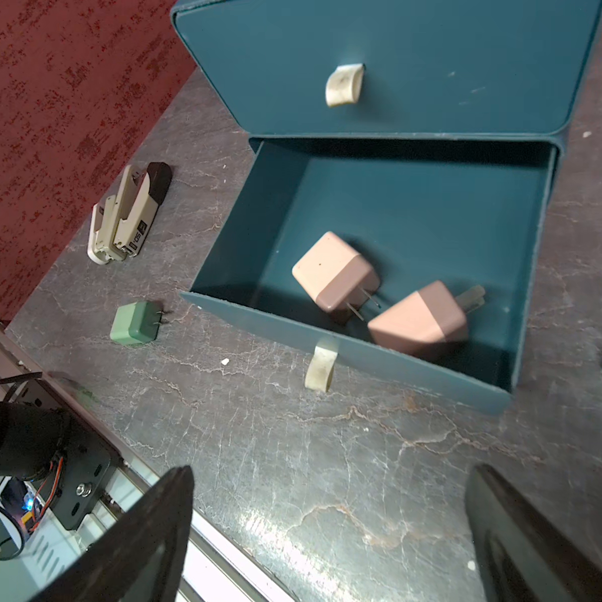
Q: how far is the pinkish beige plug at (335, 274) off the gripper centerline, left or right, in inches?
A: right by 0.2 in
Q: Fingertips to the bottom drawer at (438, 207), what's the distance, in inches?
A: 7.7 in
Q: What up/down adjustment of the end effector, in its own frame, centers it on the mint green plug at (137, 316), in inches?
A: down by 4.1 in
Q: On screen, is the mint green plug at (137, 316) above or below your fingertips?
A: above
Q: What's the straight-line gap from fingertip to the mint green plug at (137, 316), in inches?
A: 14.1 in
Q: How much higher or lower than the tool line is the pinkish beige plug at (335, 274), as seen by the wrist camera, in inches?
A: up by 0.1 in
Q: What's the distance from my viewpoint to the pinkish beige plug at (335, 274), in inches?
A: 8.5 in
